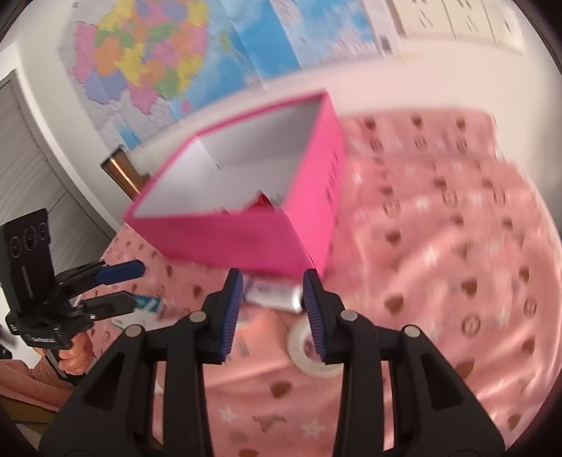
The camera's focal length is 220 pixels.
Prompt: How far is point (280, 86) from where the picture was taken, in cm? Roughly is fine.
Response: 32 centimeters

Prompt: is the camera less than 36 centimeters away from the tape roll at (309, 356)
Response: yes

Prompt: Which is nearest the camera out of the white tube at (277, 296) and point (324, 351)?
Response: point (324, 351)

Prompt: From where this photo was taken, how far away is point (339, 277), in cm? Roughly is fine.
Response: 21 centimeters

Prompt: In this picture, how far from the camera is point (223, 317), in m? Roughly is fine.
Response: 0.08 meters

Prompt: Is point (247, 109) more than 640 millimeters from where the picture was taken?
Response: no

